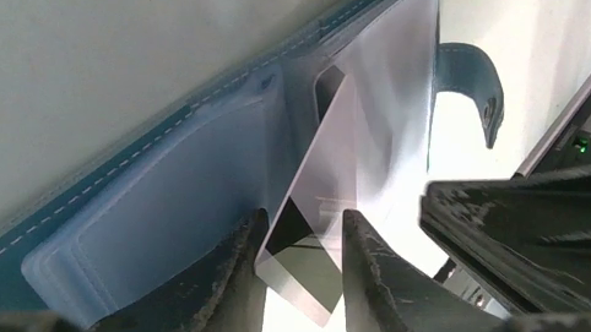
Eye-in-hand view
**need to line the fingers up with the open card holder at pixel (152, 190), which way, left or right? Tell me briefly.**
Pretty sure it's left.

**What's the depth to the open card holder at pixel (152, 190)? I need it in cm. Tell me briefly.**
Approximately 11.1 centimetres.

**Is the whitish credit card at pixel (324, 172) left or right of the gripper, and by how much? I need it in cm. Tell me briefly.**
Just about 0.7 centimetres right.

